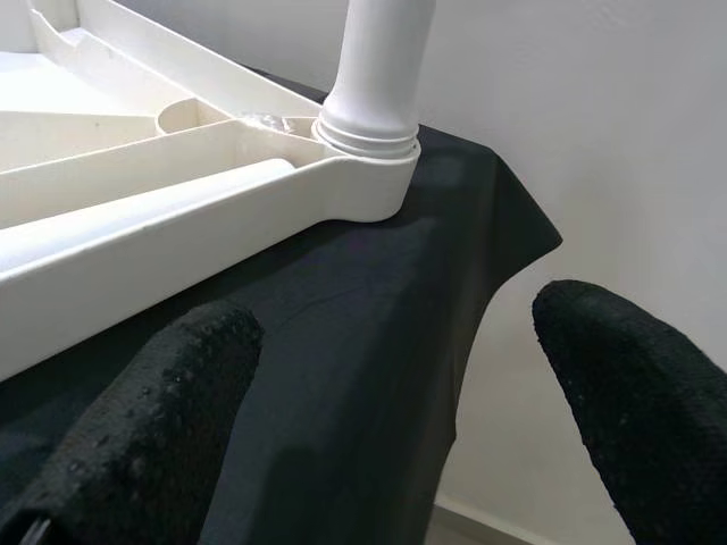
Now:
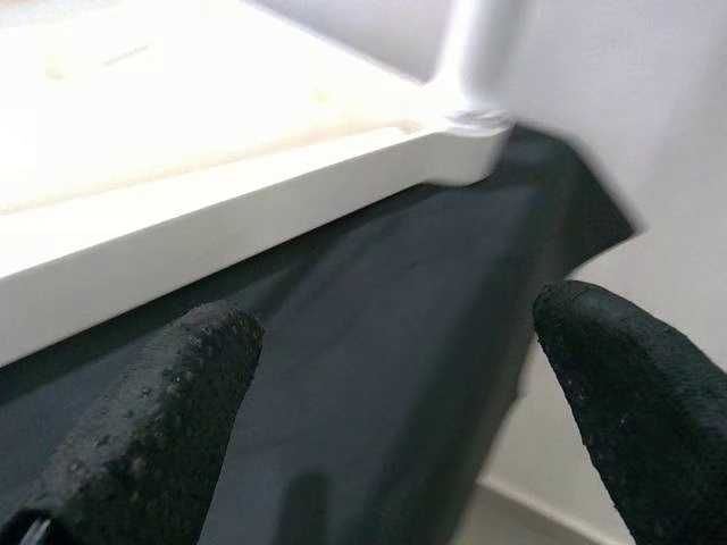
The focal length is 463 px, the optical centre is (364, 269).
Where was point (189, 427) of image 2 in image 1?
on the gripper
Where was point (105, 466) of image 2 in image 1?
on the gripper
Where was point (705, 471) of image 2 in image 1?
on the gripper
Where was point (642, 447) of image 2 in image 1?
on the gripper
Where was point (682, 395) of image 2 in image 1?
on the gripper
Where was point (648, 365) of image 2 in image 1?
on the gripper
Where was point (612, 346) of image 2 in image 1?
on the gripper
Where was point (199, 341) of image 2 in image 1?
on the gripper
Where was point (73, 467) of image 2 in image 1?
on the gripper
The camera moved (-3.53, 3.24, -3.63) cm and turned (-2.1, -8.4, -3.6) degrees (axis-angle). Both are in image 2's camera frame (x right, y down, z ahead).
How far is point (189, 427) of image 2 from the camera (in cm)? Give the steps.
Same point in image 1: it moves with the camera, so can't triangulate
Depth ≈ 6.8 cm
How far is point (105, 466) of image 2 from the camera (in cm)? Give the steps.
Same point in image 1: it moves with the camera, so can't triangulate
Depth ≈ 5.5 cm
